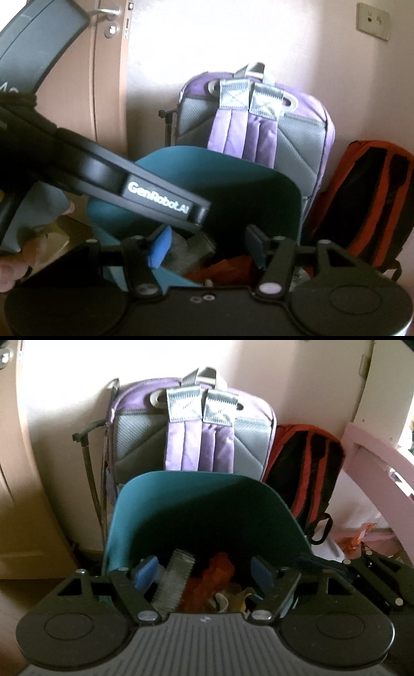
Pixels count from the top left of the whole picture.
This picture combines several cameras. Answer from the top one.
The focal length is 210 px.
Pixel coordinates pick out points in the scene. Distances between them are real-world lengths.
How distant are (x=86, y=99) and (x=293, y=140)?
0.700 metres

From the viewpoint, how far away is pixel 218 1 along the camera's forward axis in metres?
0.442

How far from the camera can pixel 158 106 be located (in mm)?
671

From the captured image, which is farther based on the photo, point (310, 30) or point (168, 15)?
point (168, 15)

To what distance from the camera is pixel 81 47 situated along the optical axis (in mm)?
560

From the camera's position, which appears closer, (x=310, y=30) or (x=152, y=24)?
(x=310, y=30)

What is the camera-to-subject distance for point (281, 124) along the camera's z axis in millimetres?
313

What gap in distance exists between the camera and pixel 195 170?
0.355m

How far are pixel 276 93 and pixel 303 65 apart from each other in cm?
21.5

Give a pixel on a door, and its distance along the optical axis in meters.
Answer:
(107, 73), 0.581 meters

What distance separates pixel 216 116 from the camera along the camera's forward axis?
1.096 ft

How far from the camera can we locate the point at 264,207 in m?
0.322

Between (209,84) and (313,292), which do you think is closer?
(313,292)

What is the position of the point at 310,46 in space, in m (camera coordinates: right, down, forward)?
(0.243, -0.293, 0.390)

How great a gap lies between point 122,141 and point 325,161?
2.063ft

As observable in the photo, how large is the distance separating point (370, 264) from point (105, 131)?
2.976 feet

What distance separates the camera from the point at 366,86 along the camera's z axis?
1.160ft

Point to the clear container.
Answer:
[197,250]

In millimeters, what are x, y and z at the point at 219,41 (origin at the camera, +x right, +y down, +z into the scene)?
(34, -347, 494)
